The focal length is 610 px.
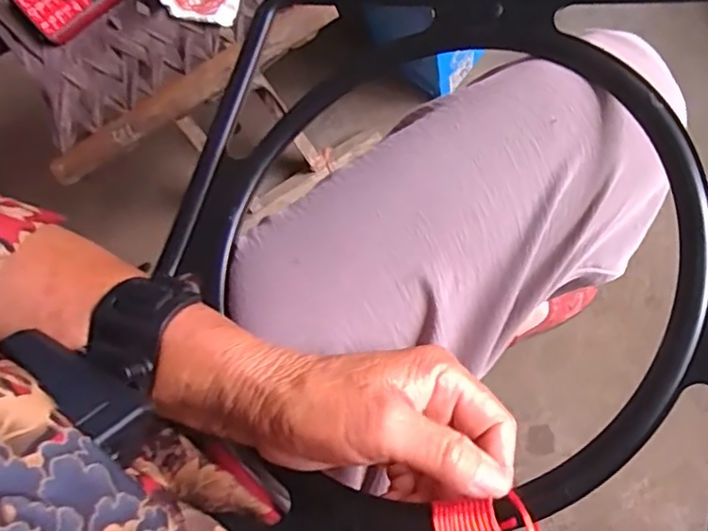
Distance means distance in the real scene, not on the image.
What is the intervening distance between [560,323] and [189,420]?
54.1 centimetres

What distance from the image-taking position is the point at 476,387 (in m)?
0.283

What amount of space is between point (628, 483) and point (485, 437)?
53.3cm

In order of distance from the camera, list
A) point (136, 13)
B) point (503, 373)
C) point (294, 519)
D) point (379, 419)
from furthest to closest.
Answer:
point (503, 373) > point (136, 13) > point (294, 519) > point (379, 419)

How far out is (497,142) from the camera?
0.300 meters

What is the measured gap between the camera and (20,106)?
39.31 inches

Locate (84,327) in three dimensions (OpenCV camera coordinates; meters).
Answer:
(-0.120, 0.029, 0.306)

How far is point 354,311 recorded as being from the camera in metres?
0.314

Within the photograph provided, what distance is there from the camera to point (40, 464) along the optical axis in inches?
8.98

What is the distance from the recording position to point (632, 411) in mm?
248

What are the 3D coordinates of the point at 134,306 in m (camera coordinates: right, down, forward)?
(-0.097, 0.019, 0.301)

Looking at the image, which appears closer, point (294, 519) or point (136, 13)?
point (294, 519)

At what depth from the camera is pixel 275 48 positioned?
21.99 inches

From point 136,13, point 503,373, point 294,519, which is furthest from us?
point 503,373

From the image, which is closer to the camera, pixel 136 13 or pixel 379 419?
pixel 379 419

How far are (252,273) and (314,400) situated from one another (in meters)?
0.101

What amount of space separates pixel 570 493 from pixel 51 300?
0.250m

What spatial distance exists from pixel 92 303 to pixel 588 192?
0.246 m

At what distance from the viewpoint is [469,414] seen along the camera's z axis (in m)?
0.279

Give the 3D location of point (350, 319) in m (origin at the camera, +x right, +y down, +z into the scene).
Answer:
(0.001, 0.028, 0.315)

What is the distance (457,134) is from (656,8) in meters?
0.631

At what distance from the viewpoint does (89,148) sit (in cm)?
56.7
